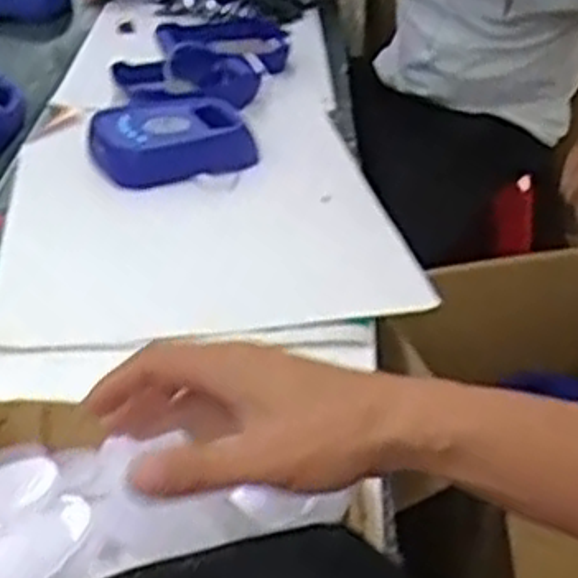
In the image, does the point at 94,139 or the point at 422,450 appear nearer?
the point at 422,450

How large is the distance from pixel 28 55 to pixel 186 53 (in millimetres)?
449

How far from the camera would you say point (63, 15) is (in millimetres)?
1669

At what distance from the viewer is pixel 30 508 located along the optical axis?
0.582 metres

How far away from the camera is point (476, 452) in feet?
1.586

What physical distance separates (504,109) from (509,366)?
1.292 ft

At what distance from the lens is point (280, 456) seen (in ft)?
1.602

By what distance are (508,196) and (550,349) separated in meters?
0.297

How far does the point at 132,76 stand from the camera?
125.9cm

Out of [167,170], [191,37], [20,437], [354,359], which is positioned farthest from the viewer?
[191,37]

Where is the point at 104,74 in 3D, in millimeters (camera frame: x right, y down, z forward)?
(-232, -269, 1264)

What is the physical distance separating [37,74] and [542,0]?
802mm

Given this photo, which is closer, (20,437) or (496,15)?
(20,437)

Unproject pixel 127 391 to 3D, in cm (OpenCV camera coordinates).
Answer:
(-8.5, 5.3, 53.6)

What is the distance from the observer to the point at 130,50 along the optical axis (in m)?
1.381

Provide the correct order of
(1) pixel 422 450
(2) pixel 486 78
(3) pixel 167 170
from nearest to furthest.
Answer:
1. (1) pixel 422 450
2. (3) pixel 167 170
3. (2) pixel 486 78

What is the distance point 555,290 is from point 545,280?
0.029m

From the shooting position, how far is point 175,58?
128.8cm

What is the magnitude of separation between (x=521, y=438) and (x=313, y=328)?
336 millimetres

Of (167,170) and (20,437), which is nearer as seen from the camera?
(20,437)

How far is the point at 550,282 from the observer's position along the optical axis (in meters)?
1.409

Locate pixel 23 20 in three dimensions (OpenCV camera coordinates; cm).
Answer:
(-42.7, -43.2, 161.3)

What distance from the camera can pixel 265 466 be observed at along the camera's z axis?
488 mm
